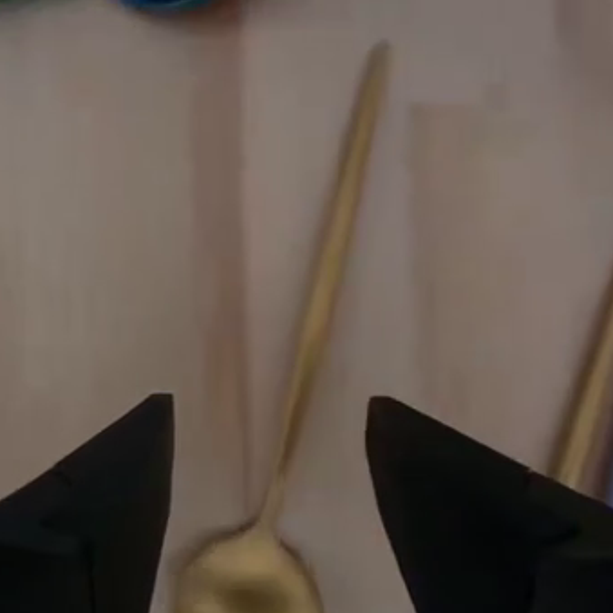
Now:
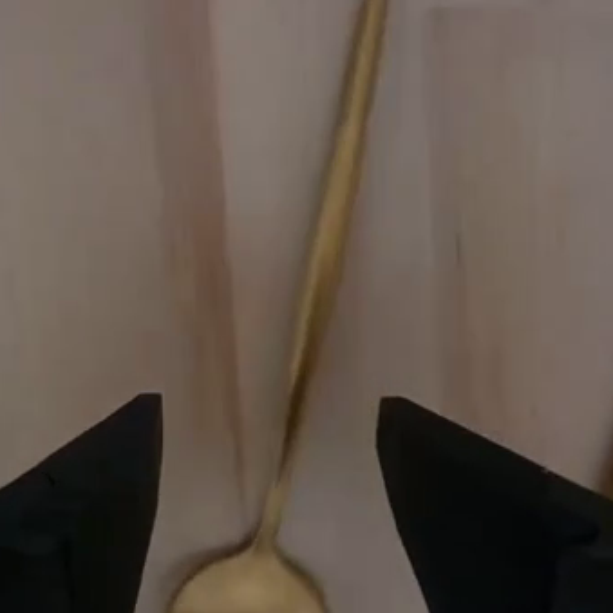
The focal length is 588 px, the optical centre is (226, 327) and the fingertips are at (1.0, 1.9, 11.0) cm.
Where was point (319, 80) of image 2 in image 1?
[328, 156]
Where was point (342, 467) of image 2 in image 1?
[334, 474]
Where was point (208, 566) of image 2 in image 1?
[216, 543]
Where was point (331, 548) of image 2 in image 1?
[321, 537]
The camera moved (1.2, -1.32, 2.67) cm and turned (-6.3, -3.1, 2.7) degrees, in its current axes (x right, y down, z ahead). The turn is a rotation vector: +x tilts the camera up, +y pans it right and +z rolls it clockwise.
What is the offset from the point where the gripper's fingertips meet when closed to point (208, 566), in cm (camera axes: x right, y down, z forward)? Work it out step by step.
Same point in image 1: (216, 543)
Lens distortion: small
With the camera's turn undone = (216, 543) rotated by (6.3, 3.1, -2.7) degrees = (256, 472)
Parallax in y = 472 - 566 = -94 px
Pixels from centre = 472 - 327 = 145 px
Depth = (focal length * move down - pixels from centre * move ahead) / parallax = (588 * (-1.32) - 145 * 2.67) / (-94) = (-776.16 - 387.15) / (-94) = -1163.31 / (-94) = 12.4 cm
Right of the camera = (x - centre x) * depth / focal length = (208 - 226) * 12.4 / 588 = -0.4 cm
Down from the camera = (y - centre y) * depth / focal length = (566 - 327) * 12.4 / 588 = 5.0 cm
Offset = (right, down, depth) - fingertips = (-0.4, 5.0, 12.4) - (1.0, 1.9, 11.0) = (-1.4, 3.1, 1.4) cm
Between the fingers? no
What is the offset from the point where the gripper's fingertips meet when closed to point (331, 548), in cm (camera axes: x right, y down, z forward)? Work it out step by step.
Same point in image 1: (321, 537)
Lens distortion: small
With the camera's turn undone = (321, 537) rotated by (6.3, 3.1, -2.7) degrees = (359, 463)
Parallax in y = 463 - 548 = -85 px
Pixels from centre = 463 - 327 = 136 px
Depth = (focal length * move down - pixels from centre * move ahead) / parallax = (588 * (-1.32) - 136 * 2.67) / (-85) = (-776.16 - 363.12) / (-85) = -1139.28 / (-85) = 13.4 cm
Right of the camera = (x - centre x) * depth / focal length = (331 - 226) * 13.4 / 588 = 2.4 cm
Down from the camera = (y - centre y) * depth / focal length = (548 - 327) * 13.4 / 588 = 5.0 cm
Offset = (right, down, depth) - fingertips = (2.4, 5.0, 13.4) - (1.0, 1.9, 11.0) = (1.4, 3.1, 2.4) cm
Between the fingers? no
